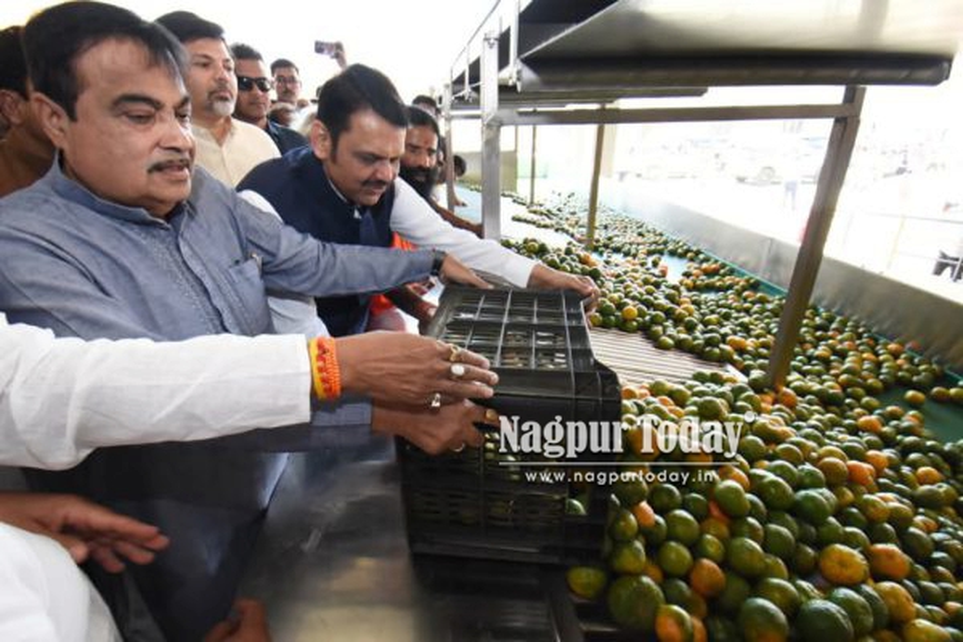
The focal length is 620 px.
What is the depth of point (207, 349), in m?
0.656
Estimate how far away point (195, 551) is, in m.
0.847
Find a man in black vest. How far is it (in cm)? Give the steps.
Pixel: (376, 193)
Edges: (312, 145), (594, 296)
Span in the image = √((594 - 312)² + (296 - 145)²) = 320 px
Real span ≈ 63.0 cm
Depth = focal length · real span / span in the image = 620 · 63.0 / 320 = 122.1 cm
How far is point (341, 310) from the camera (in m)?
1.396
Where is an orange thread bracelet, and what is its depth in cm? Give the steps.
Pixel: (325, 368)
Edges: (320, 337), (329, 398)
Span in the image = √((329 - 320)² + (398 - 337)²) = 62 px
Real span ≈ 6.7 cm
Depth = focal length · real span / span in the image = 620 · 6.7 / 62 = 67.0 cm
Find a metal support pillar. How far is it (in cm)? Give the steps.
Pixel: (816, 235)
Edges: (774, 386), (857, 87)
Span in the image = √((857 - 774)² + (386 - 87)²) = 310 px
Real span ≈ 68.3 cm
Depth = focal length · real span / span in the image = 620 · 68.3 / 310 = 136.6 cm
